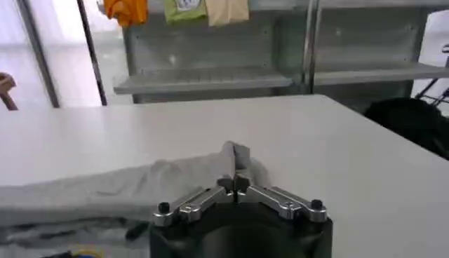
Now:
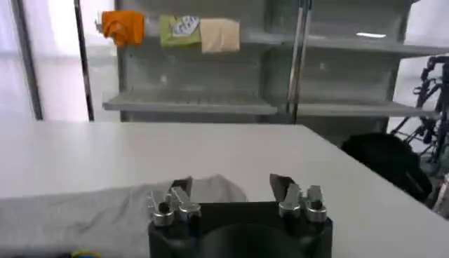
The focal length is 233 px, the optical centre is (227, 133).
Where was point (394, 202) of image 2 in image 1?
[433, 169]
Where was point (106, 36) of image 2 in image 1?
[109, 17]
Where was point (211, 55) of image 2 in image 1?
[219, 27]
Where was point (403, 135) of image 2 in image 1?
[430, 99]
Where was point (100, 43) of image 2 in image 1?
[105, 27]
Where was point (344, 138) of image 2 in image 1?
[366, 105]
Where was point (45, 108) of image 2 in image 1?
[60, 96]
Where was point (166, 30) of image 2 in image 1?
[170, 4]
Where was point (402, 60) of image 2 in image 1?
[429, 15]
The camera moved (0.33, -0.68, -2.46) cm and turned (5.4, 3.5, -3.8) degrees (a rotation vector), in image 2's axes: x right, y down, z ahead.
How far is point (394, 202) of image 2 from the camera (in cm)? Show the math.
Match in image 1: (433, 169)
Lens distortion: small
With the camera's turn undone = (433, 169) rotated by (-5.4, -3.5, 3.8) degrees = (409, 202)
Disparity in x = 409 - 394 = 15 px
Pixels from centre = 409 - 227 = 182 px
Depth = (focal length * move right - pixels from centre * move ahead) / disparity = (233 * 0.33 - 182 * (-2.46)) / 15 = (76.89 - (-447.72)) / 15 = 524.61 / 15 = 35.0 cm
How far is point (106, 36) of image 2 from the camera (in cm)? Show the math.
Match in image 1: (109, 17)
Lens distortion: small
With the camera's turn undone = (109, 17) rotated by (-5.4, -3.5, 3.8) degrees = (103, 32)
Disparity in y = 32 - 36 = -4 px, too small to triangulate
Depth by eye: about 106.6 cm
